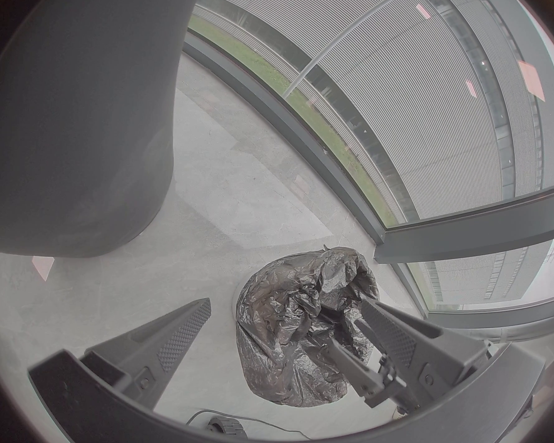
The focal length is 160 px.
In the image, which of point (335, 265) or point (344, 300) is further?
point (344, 300)

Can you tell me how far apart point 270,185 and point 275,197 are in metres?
0.04

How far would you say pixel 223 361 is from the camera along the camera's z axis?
299 mm

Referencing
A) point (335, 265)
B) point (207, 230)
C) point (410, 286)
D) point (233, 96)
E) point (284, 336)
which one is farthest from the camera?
point (410, 286)

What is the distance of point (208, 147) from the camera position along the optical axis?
38.6 centimetres

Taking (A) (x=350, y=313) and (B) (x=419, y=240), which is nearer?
(A) (x=350, y=313)

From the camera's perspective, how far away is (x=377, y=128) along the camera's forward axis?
41.8 centimetres

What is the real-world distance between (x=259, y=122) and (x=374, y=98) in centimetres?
36.9

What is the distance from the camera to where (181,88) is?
36.4 centimetres

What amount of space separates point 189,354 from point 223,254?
247 mm

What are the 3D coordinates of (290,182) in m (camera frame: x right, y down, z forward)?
(0.043, -0.125, 0.508)

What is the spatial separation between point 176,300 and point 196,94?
55.9cm

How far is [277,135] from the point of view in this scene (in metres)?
0.52

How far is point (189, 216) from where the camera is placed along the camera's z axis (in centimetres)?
33.6

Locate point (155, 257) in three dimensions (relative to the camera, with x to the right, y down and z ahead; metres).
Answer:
(-0.249, 0.074, 0.283)

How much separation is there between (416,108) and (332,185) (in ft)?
1.28

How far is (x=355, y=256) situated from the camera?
216 mm

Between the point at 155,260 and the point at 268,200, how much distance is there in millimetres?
313

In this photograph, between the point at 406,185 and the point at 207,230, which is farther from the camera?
the point at 406,185

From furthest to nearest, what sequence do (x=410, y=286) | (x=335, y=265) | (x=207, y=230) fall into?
(x=410, y=286), (x=207, y=230), (x=335, y=265)

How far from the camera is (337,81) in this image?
0.37 metres

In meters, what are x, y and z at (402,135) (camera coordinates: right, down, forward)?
(0.390, -0.271, 0.387)

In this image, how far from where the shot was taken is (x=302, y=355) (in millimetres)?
185
